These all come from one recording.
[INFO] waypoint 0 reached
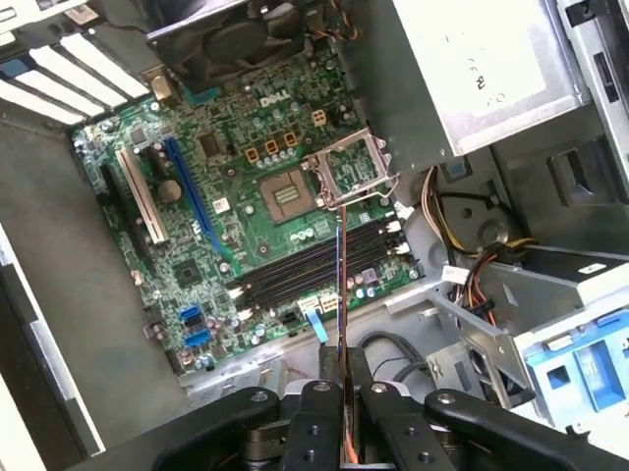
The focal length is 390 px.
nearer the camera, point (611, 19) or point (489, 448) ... point (489, 448)
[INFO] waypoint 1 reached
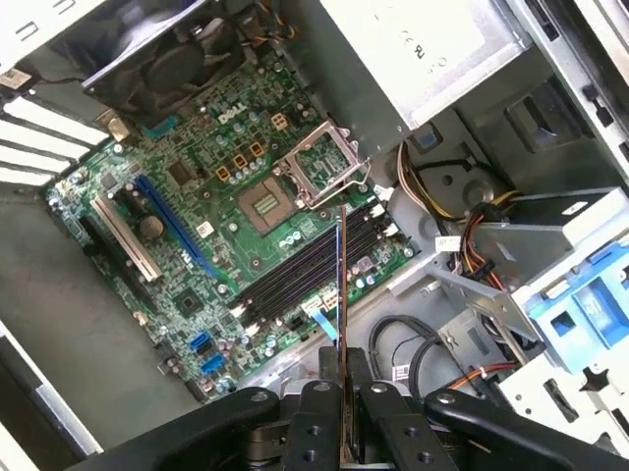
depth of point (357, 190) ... 13.8 inches
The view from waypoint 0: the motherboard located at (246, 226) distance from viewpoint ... 13.7 inches
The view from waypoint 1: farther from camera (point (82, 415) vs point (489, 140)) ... point (489, 140)
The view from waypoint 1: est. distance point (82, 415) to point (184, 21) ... 9.5 inches
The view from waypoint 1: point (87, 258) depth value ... 13.7 inches
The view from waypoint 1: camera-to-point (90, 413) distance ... 9.6 inches
